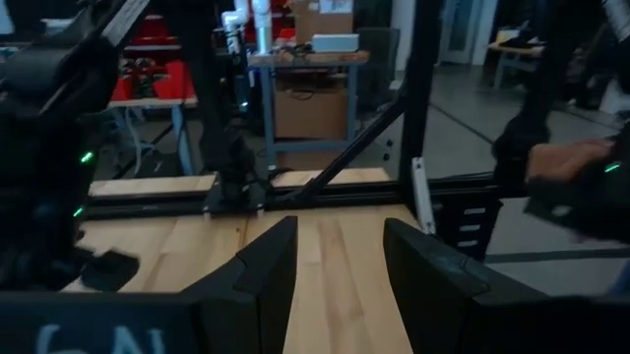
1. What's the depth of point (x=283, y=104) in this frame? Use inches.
86.5 in.
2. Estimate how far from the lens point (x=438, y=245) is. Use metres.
Close to 0.083 m.
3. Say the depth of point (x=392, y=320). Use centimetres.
Roughly 42.4 cm.
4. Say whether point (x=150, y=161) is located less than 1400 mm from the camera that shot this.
No
